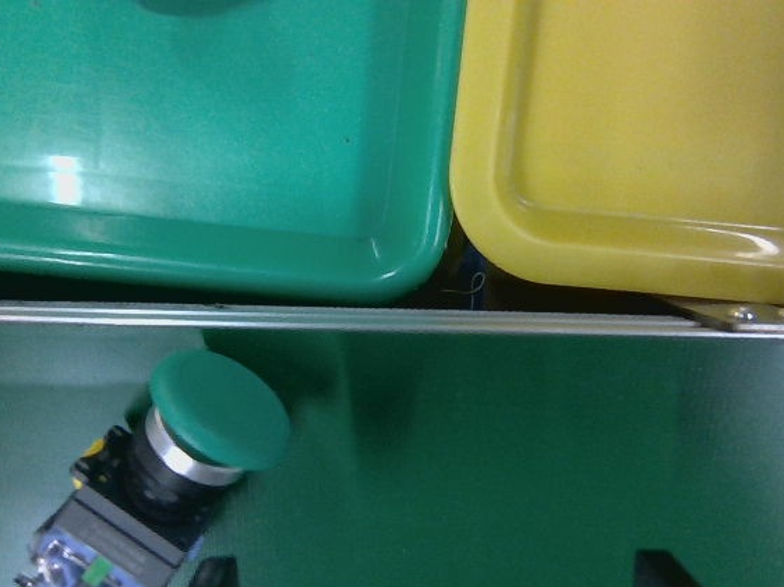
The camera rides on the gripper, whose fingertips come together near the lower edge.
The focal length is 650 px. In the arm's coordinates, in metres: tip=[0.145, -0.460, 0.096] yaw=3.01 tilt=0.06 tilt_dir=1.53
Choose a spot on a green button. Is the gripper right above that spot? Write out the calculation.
Green button: pixel (173, 476)
Where the gripper would land: (422, 507)
Error right in the picture ≈ -0.065 m
Error up in the picture ≈ 0.023 m
Picture right, in the arm's axes = (cos(yaw), sin(yaw)) = (cos(3.01), sin(3.01)) = (-0.991, 0.131)
Picture up, in the arm's axes = (-sin(yaw), cos(yaw)) = (-0.131, -0.991)
Move = error right × picture right + error up × picture up = -0.065 × (-0.991, 0.131) + 0.023 × (-0.131, -0.991) = (0.061, -0.031) m
New position = tip + move = (0.145, -0.460) + (0.061, -0.031) = (0.206, -0.491) m
Length of the move = √(0.061² + (-0.031)²) = 0.068 m
Lined up (within 0.02 m)? 0.068 ≥ 0.02, so no
